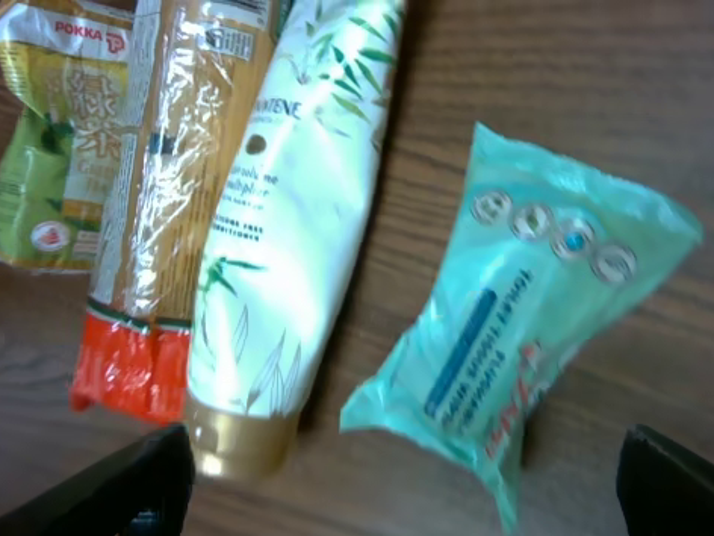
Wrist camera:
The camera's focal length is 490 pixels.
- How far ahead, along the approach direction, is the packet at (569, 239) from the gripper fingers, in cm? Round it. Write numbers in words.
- eight centimetres
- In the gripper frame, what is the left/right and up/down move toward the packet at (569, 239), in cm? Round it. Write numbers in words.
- right five centimetres; up one centimetre
